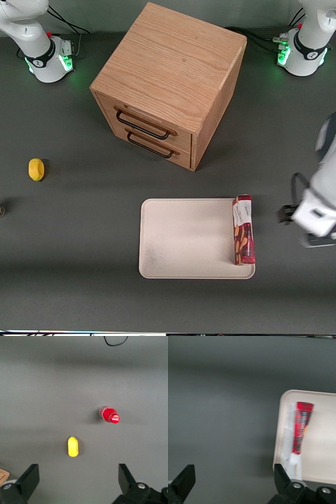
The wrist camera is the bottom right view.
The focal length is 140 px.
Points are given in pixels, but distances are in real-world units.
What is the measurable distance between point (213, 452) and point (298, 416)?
27.5 centimetres

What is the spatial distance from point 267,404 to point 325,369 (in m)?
0.199

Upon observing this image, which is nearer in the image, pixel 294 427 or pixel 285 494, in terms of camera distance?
pixel 285 494

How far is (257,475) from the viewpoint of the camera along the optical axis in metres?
0.425

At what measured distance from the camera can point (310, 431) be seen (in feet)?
1.371

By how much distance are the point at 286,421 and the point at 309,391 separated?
11.4 cm

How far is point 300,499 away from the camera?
0.299 ft

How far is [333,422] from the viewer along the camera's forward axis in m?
0.417

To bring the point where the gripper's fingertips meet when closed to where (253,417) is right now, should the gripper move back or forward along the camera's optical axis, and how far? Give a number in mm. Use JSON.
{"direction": "forward", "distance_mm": 258}

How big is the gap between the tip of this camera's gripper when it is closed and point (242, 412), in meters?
0.269

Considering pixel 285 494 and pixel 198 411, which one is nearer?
pixel 285 494

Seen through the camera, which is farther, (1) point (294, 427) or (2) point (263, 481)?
(2) point (263, 481)

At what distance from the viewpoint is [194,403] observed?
42.0 cm

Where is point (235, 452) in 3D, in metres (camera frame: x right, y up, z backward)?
(-0.054, -0.102, -0.423)

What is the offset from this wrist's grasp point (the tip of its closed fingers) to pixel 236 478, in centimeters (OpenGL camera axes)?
(-2.8, -13.1, -26.4)

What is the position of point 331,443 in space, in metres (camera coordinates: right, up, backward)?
(0.236, -0.071, -0.418)

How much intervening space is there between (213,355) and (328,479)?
1.705 ft

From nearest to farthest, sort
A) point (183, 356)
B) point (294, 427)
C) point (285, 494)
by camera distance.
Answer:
point (285, 494) < point (294, 427) < point (183, 356)

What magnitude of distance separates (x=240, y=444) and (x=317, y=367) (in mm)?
325

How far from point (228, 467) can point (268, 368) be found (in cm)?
33.0

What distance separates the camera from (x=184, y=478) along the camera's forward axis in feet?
0.385

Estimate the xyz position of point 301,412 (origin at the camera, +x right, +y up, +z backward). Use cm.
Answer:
(11.2, 1.7, -31.8)

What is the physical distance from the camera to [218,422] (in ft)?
1.381

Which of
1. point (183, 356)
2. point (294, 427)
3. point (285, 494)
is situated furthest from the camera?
point (183, 356)

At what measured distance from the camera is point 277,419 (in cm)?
41.9

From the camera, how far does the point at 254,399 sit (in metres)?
0.419

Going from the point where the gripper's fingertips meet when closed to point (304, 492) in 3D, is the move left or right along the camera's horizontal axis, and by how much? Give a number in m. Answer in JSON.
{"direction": "right", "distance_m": 0.060}
